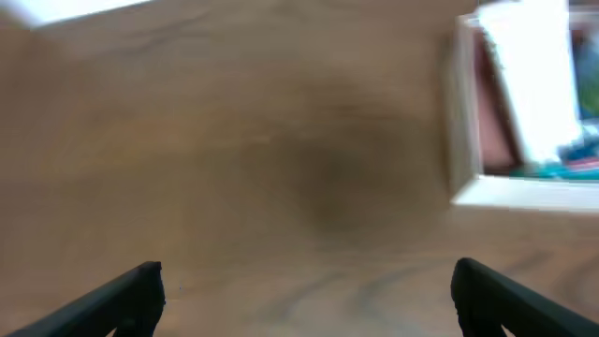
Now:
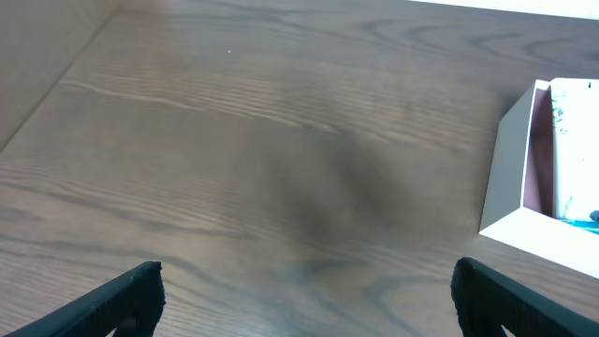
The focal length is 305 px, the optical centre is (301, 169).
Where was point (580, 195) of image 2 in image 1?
[541, 132]
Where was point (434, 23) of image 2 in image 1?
out of view
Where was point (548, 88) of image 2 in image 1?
[478, 23]
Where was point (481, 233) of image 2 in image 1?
[453, 202]
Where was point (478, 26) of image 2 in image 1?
out of view
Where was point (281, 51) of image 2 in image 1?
[194, 71]
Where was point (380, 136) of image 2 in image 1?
[321, 130]
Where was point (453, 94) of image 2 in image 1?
[385, 55]
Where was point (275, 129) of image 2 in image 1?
[212, 162]
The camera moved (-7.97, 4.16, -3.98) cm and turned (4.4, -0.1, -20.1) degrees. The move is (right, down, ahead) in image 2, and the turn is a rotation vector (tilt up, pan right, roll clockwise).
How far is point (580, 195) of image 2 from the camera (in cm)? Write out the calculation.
Match in image 1: (541, 132)
Lens distortion: small
Without the rotation = (541, 132) rotated by (-4.4, 0.1, 20.1) degrees = (537, 240)
Disparity in y = 240 - 195 = 45 px
Pixels from centre = 240 - 169 = 71 px
Depth = (focal length · move down - pixels from centre · move ahead) / disparity = (305 · 4.16 - 71 · (-3.98)) / 45 = (1268.8 - (-282.58)) / 45 = 1551.38 / 45 = 34.5 cm
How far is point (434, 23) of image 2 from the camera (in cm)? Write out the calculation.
Match in image 1: out of view, so can't triangulate
Depth by eye ≈ 56.9 cm
